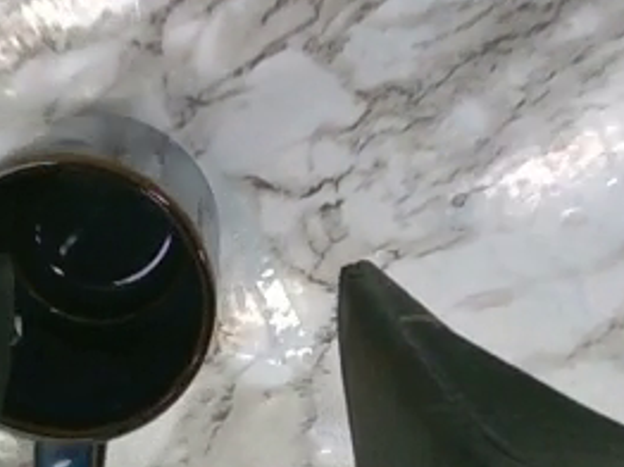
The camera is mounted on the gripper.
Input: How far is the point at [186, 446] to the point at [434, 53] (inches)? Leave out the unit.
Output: 5.5
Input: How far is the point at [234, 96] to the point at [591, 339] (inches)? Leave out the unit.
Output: 5.1
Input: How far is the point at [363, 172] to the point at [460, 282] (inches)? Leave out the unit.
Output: 1.7
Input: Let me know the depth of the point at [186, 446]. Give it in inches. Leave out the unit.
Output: 11.4
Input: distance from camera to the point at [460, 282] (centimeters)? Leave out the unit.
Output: 28.3
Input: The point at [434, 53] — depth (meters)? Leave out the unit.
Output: 0.265
